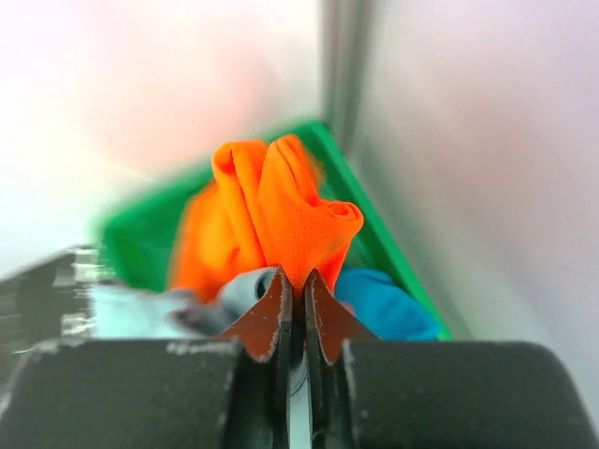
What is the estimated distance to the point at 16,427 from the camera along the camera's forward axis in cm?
2.9

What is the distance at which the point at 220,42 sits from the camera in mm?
240

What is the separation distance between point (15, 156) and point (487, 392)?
31.8 cm

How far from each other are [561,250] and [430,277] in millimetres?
172

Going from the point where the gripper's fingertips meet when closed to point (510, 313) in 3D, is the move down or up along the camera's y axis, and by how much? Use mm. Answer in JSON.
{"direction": "down", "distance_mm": 35}

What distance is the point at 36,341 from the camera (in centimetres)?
38.3

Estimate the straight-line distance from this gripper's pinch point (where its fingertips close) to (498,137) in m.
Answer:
0.12

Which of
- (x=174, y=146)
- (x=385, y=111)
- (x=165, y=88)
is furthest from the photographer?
(x=174, y=146)

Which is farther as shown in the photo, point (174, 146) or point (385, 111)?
point (174, 146)

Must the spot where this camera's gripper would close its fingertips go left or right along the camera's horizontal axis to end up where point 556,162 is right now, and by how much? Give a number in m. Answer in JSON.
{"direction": "right", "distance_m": 0.108}

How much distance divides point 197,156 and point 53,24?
0.550 feet

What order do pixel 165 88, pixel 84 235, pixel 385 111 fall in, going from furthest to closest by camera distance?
pixel 84 235 → pixel 385 111 → pixel 165 88

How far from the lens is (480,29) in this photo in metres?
0.16

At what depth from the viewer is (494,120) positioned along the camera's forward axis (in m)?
0.18

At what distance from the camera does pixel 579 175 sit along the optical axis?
0.473 ft

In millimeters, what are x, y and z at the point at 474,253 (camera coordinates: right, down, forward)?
(116, 17, 246)

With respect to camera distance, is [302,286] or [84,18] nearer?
[302,286]

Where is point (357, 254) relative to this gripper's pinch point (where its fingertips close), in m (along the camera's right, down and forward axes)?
(0.057, 0.007, 0.222)

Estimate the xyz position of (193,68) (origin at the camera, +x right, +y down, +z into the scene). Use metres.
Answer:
(-0.075, -0.110, 0.250)

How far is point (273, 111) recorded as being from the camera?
334 millimetres

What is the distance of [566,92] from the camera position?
13.4 centimetres

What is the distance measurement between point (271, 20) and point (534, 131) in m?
0.18

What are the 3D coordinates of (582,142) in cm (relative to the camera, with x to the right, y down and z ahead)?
(10.6, -3.2, 13.7)

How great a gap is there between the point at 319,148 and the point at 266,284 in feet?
0.86

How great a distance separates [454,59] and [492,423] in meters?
0.20

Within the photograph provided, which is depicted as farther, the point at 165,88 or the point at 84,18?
the point at 165,88

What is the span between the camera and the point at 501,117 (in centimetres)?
17.1
